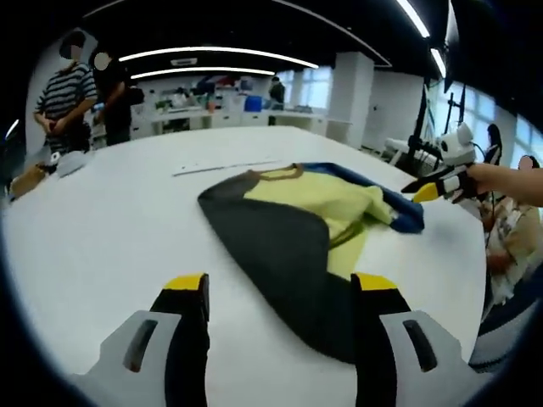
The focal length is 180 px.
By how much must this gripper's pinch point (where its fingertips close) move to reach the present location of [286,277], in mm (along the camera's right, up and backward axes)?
(9, -22, -33)

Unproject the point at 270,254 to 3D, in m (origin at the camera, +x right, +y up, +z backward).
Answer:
(-0.009, -0.057, -0.180)

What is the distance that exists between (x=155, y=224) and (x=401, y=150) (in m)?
2.176

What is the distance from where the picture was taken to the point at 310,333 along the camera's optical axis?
12.1 centimetres

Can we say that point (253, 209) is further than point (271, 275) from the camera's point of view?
Yes

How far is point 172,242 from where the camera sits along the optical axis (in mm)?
196

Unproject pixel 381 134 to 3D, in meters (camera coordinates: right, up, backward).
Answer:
(2.581, 1.657, -3.800)

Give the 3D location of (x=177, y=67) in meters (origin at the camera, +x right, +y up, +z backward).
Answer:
(-2.969, 3.889, -3.559)

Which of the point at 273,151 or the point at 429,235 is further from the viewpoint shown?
the point at 273,151

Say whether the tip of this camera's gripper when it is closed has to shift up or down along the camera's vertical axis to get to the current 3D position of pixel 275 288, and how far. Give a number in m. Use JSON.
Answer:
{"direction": "down", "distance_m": 0.031}

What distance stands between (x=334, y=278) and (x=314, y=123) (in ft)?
9.760

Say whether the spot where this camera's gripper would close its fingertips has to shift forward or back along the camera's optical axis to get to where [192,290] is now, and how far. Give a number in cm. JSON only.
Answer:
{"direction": "back", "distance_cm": 4.4}

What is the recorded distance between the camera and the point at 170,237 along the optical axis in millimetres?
201

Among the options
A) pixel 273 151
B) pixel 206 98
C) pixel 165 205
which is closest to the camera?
pixel 165 205

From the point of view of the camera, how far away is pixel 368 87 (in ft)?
10.851

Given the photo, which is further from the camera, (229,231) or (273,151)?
(273,151)

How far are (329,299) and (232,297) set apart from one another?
0.093 m

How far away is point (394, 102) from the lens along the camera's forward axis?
3.249m

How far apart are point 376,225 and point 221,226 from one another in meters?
0.240

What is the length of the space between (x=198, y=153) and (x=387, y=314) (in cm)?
56.9

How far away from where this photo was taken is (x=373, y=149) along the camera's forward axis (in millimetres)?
4103

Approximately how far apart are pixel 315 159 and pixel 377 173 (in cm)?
20.9

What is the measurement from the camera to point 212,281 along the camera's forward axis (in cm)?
16.1

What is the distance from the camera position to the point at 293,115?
2.537 m

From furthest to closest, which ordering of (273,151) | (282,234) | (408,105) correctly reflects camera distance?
(408,105)
(273,151)
(282,234)

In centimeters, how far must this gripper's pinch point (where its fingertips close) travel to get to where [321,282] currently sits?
5.8

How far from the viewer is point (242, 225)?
0.729ft
